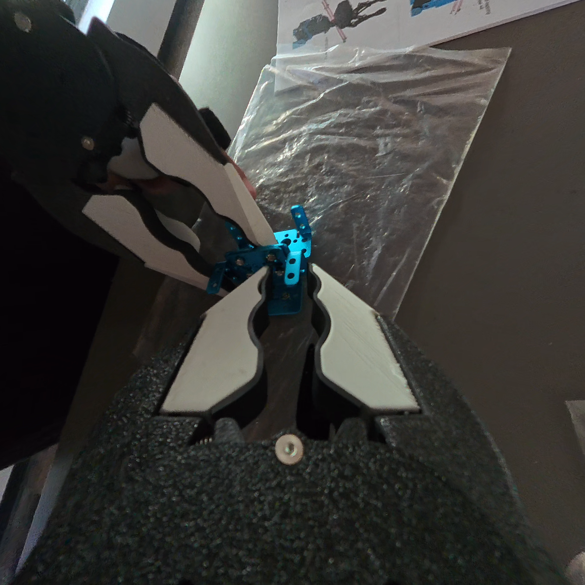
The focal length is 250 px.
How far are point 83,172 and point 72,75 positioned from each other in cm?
4.1

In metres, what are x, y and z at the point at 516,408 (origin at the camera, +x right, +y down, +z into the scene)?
(0.112, 0.058, 0.122)

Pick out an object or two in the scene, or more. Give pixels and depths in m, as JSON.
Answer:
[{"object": "plastic bag", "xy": [364, 158], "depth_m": 0.176}, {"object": "dark brown table", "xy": [522, 253], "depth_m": 0.135}]

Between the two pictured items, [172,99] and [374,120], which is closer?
[172,99]

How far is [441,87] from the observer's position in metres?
0.168

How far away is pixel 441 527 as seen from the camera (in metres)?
0.041

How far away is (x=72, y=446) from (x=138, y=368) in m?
0.087

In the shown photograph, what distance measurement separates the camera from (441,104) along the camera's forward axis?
0.166m

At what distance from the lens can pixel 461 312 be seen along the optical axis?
0.138 metres

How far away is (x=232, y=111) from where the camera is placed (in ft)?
0.742

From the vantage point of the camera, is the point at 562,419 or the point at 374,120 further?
the point at 374,120

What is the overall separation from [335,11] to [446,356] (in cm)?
29.1

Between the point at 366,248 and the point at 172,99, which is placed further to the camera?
the point at 366,248

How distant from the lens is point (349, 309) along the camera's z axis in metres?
0.098

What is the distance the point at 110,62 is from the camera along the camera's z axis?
0.358ft

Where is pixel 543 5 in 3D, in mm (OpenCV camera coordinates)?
(161, -184, 157)

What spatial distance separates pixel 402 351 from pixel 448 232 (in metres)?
0.107

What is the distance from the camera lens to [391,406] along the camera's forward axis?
0.064 metres
